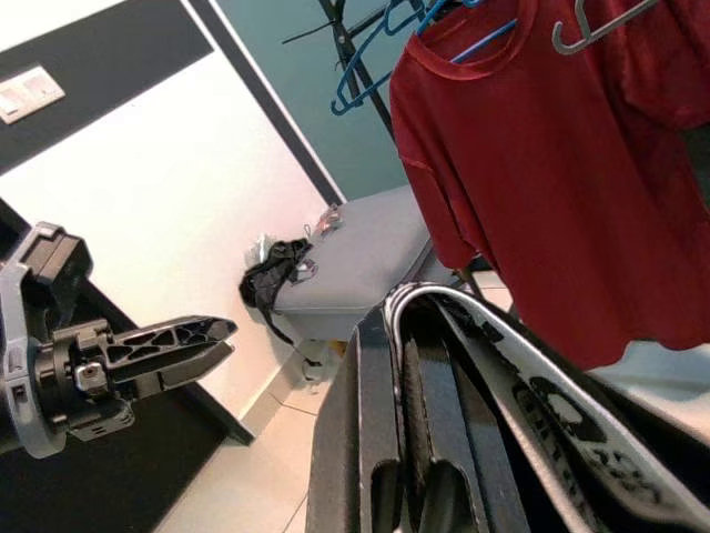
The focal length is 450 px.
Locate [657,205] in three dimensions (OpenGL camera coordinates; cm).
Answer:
(44.1, 7.6, -64.0)

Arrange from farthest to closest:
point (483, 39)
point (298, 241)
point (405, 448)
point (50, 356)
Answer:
point (298, 241)
point (483, 39)
point (50, 356)
point (405, 448)

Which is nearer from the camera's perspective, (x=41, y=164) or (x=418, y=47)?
(x=418, y=47)

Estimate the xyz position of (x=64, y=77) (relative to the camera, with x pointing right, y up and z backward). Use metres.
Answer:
(-0.712, 0.446, -1.088)

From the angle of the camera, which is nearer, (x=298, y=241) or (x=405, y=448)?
(x=405, y=448)

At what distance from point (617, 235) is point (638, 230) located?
0.027 meters

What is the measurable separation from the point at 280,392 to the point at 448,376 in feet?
4.629

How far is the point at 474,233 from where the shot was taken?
0.689 meters

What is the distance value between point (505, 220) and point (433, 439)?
645 millimetres

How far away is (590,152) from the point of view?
0.595 meters

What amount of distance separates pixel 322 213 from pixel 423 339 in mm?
1510

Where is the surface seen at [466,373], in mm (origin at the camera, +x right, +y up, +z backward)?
(20, -21, -80)

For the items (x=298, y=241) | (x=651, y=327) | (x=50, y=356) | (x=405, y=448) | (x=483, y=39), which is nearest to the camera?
(x=405, y=448)

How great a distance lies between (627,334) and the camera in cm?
74.8

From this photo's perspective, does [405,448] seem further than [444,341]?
No

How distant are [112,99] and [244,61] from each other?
1.459 feet

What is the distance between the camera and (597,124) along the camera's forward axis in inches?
23.02

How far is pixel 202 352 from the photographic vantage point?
243 millimetres

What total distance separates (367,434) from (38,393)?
0.707 feet

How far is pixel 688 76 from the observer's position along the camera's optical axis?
1.891 ft

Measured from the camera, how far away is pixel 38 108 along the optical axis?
1.049m

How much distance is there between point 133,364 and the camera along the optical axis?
228mm

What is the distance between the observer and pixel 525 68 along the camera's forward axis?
564 millimetres
